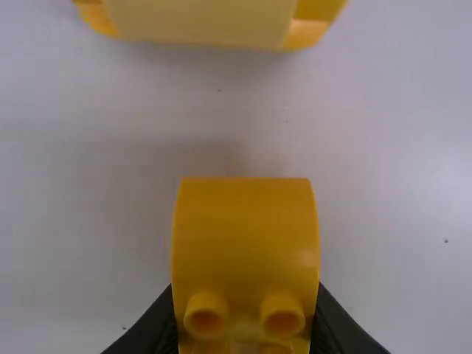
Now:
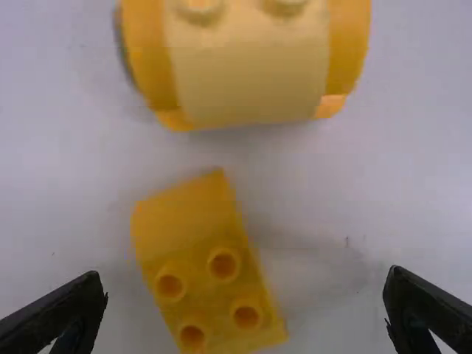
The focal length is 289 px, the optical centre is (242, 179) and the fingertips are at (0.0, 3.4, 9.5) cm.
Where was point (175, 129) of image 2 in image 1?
[98, 30]
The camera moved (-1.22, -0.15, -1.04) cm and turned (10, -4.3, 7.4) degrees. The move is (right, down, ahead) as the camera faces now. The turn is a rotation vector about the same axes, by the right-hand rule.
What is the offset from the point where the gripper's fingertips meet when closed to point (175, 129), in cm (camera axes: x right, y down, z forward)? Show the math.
Match in image 1: (98, 30)
Lens distortion: small
With the camera's turn undone = (98, 30) rotated by (-10, 4.3, -7.4) degrees = (119, 109)
Parallax in x = 119 − 175 = -56 px
Pixels from centre = 119 − 242 = -123 px
Depth = (focal length × move right − pixels from centre × move ahead) / parallax = (289 × (-1.22) − (-123) × (-1.04)) / (-56) = (-352.58 − 127.92) / (-56) = -480.5 / (-56) = 8.6 cm
Right of the camera = (x − centre x) × depth / focal length = (175 − 242) × 8.6 / 289 = -2.0 cm
Down from the camera = (y − centre y) × depth / focal length = (129 − 179) × 8.6 / 289 = -1.5 cm
From the fingertips = (right, down, depth) − fingertips = (-2.0, -1.5, 8.6) − (0.0, 3.4, 9.5) = (-2.0, -4.9, -0.9) cm
Would closing now pinch that exact spot? no
